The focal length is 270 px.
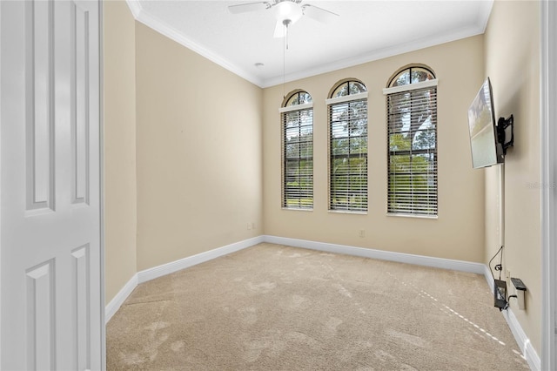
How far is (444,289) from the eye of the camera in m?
2.98

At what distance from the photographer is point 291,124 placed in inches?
205

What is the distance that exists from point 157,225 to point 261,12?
283cm

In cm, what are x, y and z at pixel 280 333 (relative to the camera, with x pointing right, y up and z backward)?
(2, -115, -212)

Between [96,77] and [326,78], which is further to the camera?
[326,78]

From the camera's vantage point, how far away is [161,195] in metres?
3.45

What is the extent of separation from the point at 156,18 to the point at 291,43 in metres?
1.78

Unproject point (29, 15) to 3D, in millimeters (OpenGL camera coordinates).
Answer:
(-935, 638, -1024)

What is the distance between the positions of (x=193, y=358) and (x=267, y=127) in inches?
167

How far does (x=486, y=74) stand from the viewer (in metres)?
3.34

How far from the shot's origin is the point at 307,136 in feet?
16.5

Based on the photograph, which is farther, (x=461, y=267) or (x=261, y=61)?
(x=261, y=61)

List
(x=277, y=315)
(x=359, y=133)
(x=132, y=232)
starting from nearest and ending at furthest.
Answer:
(x=277, y=315) → (x=132, y=232) → (x=359, y=133)

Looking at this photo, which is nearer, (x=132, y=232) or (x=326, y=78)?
(x=132, y=232)

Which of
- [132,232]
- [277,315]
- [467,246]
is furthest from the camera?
[467,246]

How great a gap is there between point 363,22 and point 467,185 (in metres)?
2.48

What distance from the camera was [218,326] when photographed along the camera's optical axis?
2.23 metres

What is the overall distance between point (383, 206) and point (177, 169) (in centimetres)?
304

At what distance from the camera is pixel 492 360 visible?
5.85 feet

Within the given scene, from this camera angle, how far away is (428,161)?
12.8 feet

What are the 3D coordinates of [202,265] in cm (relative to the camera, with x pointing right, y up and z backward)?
(-109, -114, -390)

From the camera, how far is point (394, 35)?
146 inches

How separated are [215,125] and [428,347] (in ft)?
12.3
